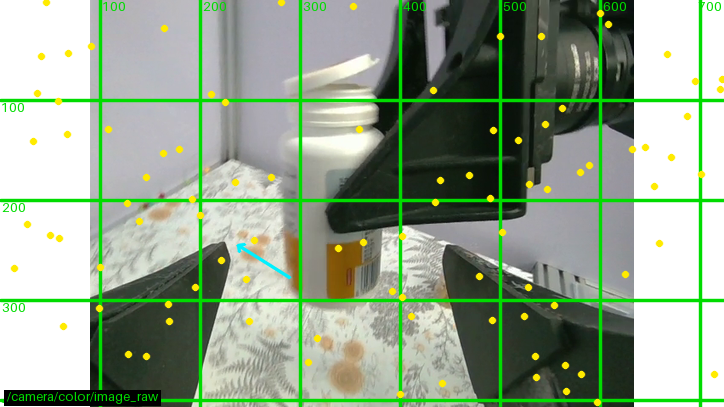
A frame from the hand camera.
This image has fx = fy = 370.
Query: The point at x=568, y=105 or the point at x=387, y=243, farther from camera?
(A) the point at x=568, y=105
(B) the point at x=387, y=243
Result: (B) the point at x=387, y=243
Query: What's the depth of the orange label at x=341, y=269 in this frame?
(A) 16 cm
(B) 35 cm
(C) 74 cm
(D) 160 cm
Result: (A) 16 cm
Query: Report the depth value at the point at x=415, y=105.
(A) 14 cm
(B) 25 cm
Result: (A) 14 cm
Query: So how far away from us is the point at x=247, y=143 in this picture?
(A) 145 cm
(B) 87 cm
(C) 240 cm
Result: (B) 87 cm
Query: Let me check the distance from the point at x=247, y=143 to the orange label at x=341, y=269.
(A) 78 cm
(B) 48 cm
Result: (A) 78 cm
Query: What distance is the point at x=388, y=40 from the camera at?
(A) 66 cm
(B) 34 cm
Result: (A) 66 cm
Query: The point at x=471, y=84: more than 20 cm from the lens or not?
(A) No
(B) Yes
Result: (A) No
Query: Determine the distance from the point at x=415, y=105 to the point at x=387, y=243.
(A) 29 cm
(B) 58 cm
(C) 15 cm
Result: (B) 58 cm
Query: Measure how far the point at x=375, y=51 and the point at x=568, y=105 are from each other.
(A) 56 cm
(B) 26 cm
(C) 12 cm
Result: (A) 56 cm
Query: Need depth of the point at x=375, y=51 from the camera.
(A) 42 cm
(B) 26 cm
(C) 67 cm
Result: (C) 67 cm
